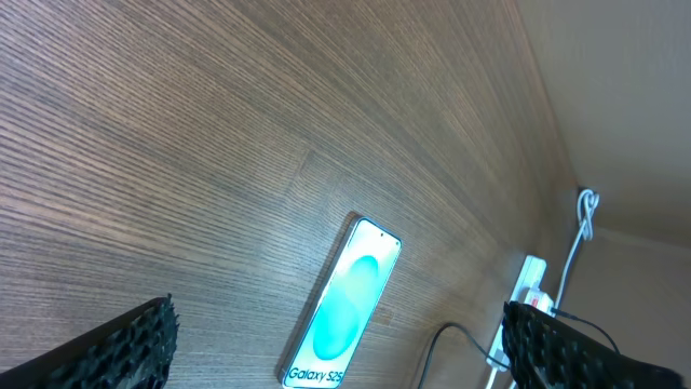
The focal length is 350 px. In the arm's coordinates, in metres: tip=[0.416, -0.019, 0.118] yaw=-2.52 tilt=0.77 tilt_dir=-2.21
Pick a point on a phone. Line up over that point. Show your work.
Phone: pixel (317, 361)
Where the gripper would land: (179, 212)
Error right in the image: about 0.092 m
Error up in the image: about -0.145 m
Image right, in the arm's axes = (cos(yaw), sin(yaw)) = (cos(-2.52), sin(-2.52)) = (-0.813, -0.582)
Image up, in the arm's axes = (-sin(yaw), cos(yaw)) = (0.582, -0.813)
Move = error right * image right + error up * image up = 0.092 * (-0.813, -0.582) + (-0.145) * (0.582, -0.813) = (-0.159, 0.064) m
Goal = tip + move = (0.416, -0.019) + (-0.159, 0.064) = (0.257, 0.045) m
Length of the move = sqrt((-0.159)^2 + 0.064^2) = 0.171 m
Lined up to begin with (within 0.02 m)? 0.171 >= 0.02, so no
